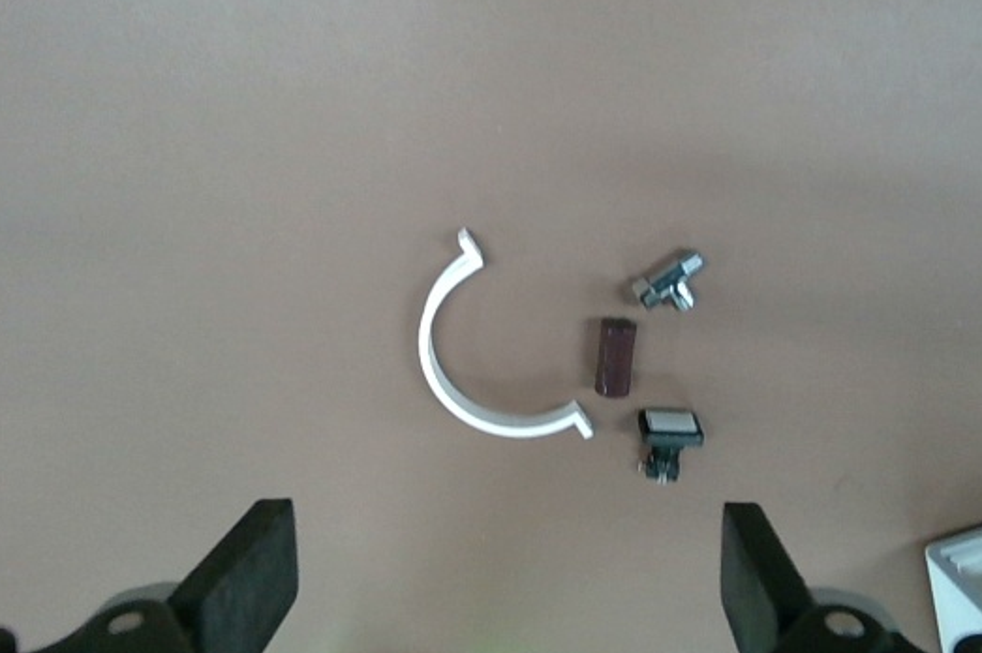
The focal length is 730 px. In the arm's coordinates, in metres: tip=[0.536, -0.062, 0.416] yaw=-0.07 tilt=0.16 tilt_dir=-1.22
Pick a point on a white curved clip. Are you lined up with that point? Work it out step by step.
White curved clip: pixel (483, 419)
Spot straight below the gripper: (504, 222)
Error right in the image: about -0.023 m
Error up in the image: about -0.165 m
Image right, in the arm's axes = (cos(yaw), sin(yaw)) = (cos(-0.07), sin(-0.07)) = (0.998, -0.070)
Image up, in the arm's axes = (-sin(yaw), cos(yaw)) = (0.070, 0.998)
Move = error right * image right + error up * image up = -0.023 * (0.998, -0.070) + (-0.165) * (0.070, 0.998) = (-0.035, -0.163) m
Goal = tip + move = (0.536, -0.062) + (-0.035, -0.163) = (0.501, -0.225) m
Length of the move = sqrt((-0.035)^2 + (-0.163)^2) = 0.167 m
Lined up (within 0.02 m)? 0.167 >= 0.02, so no
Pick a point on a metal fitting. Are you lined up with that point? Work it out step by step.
Metal fitting: pixel (667, 284)
Spot straight below the gripper: (504, 222)
Error right in the image: about 0.128 m
Error up in the image: about -0.051 m
Image right, in the arm's axes = (cos(yaw), sin(yaw)) = (cos(-0.07), sin(-0.07)) = (0.998, -0.070)
Image up, in the arm's axes = (-sin(yaw), cos(yaw)) = (0.070, 0.998)
Move = error right * image right + error up * image up = 0.128 * (0.998, -0.070) + (-0.051) * (0.070, 0.998) = (0.124, -0.060) m
Goal = tip + move = (0.536, -0.062) + (0.124, -0.060) = (0.660, -0.122) m
Length of the move = sqrt(0.124^2 + (-0.060)^2) = 0.138 m
Lined up (within 0.02 m)? 0.138 >= 0.02, so no
